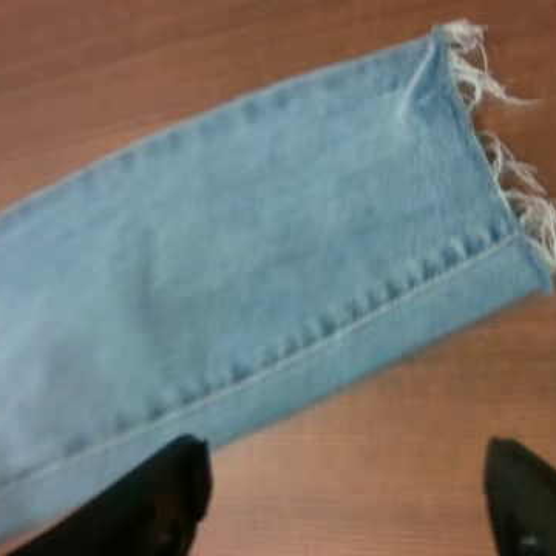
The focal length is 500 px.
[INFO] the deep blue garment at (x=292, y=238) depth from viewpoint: 22.7 cm.
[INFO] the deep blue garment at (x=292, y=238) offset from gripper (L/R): 2.6 cm left.
